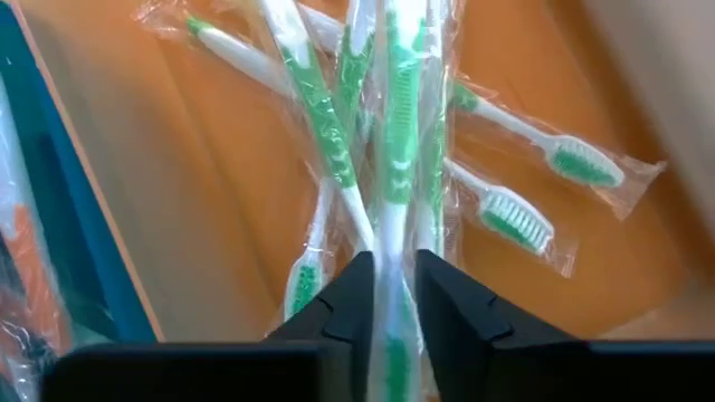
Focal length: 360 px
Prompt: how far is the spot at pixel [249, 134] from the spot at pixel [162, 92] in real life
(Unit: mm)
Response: 45

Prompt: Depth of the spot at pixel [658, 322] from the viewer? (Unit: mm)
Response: 144

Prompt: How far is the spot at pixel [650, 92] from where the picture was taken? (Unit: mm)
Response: 137

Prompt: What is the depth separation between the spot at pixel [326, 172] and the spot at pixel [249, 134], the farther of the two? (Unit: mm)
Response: 27

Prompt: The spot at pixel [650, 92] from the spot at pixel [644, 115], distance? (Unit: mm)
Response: 9

